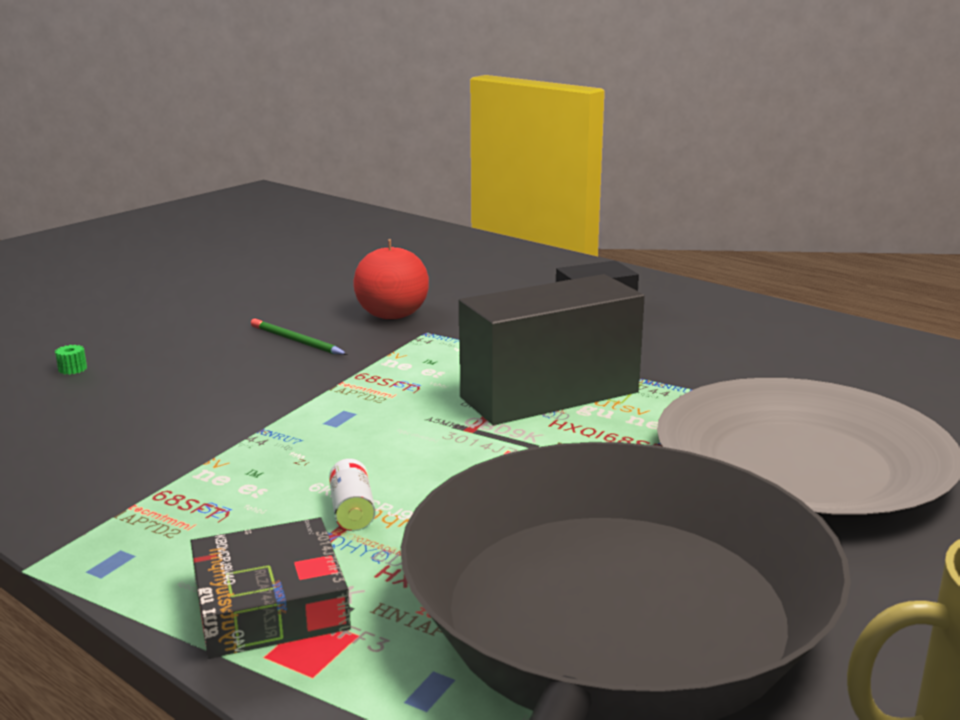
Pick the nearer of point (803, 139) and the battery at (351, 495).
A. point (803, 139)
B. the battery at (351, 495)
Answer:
B. the battery at (351, 495)
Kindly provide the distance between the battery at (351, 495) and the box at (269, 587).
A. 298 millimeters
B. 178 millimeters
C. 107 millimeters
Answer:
C. 107 millimeters
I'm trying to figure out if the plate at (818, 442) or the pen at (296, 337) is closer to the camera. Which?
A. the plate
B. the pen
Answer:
A. the plate
